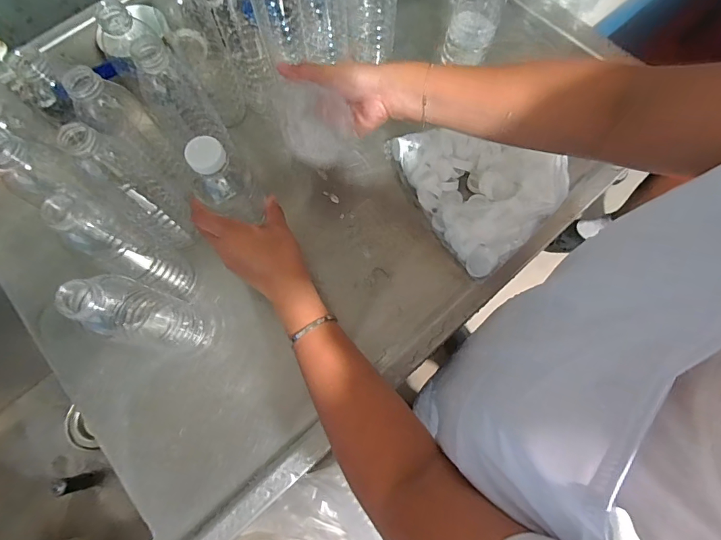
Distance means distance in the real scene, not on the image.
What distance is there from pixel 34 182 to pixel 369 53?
46.6 centimetres

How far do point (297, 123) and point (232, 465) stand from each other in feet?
1.22

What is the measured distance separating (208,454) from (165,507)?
6.8 centimetres

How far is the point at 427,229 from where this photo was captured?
0.53 metres

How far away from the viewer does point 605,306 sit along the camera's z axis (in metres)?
0.24

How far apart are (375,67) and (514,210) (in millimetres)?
232

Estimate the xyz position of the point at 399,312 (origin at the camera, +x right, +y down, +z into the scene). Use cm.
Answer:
(4.9, 5.4, 50.1)

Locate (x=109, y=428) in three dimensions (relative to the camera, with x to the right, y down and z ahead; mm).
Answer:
(-291, 184, 460)

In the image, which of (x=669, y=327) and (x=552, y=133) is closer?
(x=669, y=327)

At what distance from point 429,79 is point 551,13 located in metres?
0.41

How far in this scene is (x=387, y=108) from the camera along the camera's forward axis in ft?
1.40

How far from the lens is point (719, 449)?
0.15 metres

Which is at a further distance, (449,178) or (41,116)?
(449,178)

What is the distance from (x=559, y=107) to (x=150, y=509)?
58.4 centimetres

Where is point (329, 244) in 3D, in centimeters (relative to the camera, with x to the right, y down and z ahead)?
(-4.2, -3.5, 53.3)

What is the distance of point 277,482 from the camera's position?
0.44 m

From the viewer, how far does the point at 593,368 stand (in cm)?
20.8

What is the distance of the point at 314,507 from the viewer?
0.58 meters

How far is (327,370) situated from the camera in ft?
1.17

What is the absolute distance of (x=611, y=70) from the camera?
335 mm

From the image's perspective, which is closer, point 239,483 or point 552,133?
point 552,133

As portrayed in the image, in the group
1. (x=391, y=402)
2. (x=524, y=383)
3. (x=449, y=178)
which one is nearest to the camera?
(x=524, y=383)

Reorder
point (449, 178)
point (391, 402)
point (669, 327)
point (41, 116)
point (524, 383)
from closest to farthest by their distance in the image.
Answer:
point (669, 327), point (524, 383), point (391, 402), point (41, 116), point (449, 178)
